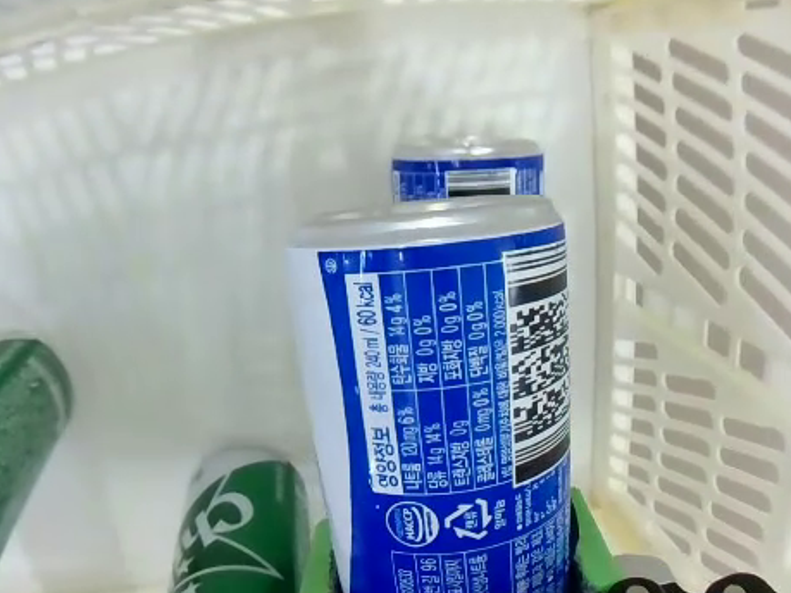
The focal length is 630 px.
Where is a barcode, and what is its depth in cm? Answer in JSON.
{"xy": [535, 273], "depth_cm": 10.0}
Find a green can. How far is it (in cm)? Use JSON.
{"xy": [240, 557], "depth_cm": 19.9}
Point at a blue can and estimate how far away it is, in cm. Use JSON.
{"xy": [431, 169], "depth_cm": 18.6}
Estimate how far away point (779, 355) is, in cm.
16.1
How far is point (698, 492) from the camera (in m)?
0.22
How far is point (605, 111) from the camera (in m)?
0.23
